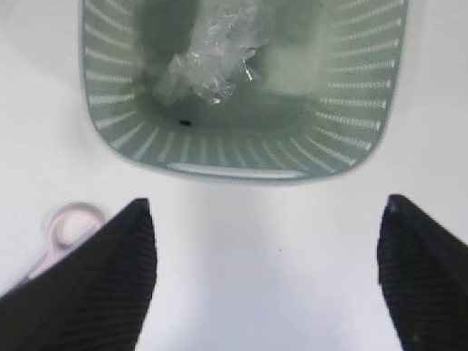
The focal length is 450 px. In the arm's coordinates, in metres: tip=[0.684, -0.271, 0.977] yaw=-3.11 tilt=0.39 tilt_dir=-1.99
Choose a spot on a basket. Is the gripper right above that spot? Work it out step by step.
Basket: at (242, 170)
Where the gripper would land: (216, 138)
Gap right in the picture ≈ 0.010 m
Gap up in the picture ≈ -0.012 m
Picture right, in the arm's axes = (cos(yaw), sin(yaw)) = (cos(-3.11), sin(-3.11)) = (-1.000, -0.032)
Picture up, in the arm's axes = (-sin(yaw), cos(yaw)) = (0.032, -1.000)
Move = gap right × picture right + gap up × picture up = 0.010 × (-1.000, -0.032) + (-0.012) × (0.032, -1.000) = (-0.010, 0.012) m
New position = tip + move = (0.684, -0.271) + (-0.010, 0.012) = (0.674, -0.259) m
Length of the move = √((-0.010)² + 0.012²) = 0.016 m
Lined up (within 0.02 m)? 0.016 < 0.02, so yes
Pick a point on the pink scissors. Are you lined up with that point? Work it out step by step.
Pink scissors: at (64, 233)
Where the gripper would land: (216, 138)
Gap right in the picture ≈ -0.094 m
Gap up in the picture ≈ -0.059 m
Picture right, in the arm's axes = (cos(yaw), sin(yaw)) = (cos(-3.11), sin(-3.11)) = (-1.000, -0.032)
Picture up, in the arm's axes = (-sin(yaw), cos(yaw)) = (0.032, -1.000)
Move = gap right × picture right + gap up × picture up = -0.094 × (-1.000, -0.032) + (-0.059) × (0.032, -1.000) = (0.092, 0.062) m
New position = tip + move = (0.684, -0.271) + (0.092, 0.062) = (0.776, -0.209) m
Length of the move = √(0.092² + 0.062²) = 0.111 m
Lined up (within 0.02 m)? 0.111 ≥ 0.02, so no
